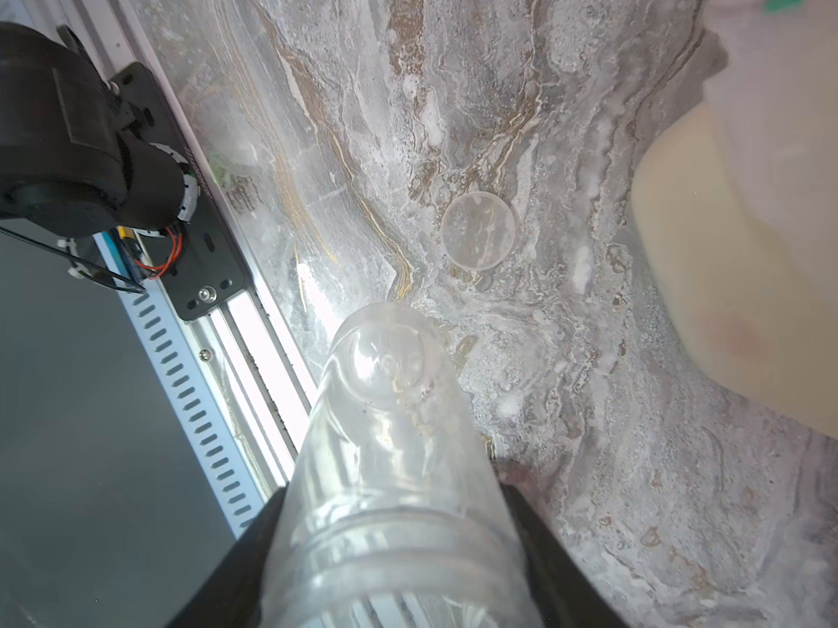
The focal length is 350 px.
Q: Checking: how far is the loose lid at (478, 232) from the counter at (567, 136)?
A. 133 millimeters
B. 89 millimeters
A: B
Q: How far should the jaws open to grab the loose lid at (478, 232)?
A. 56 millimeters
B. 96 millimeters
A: A
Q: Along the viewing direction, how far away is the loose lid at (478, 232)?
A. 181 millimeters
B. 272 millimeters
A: B
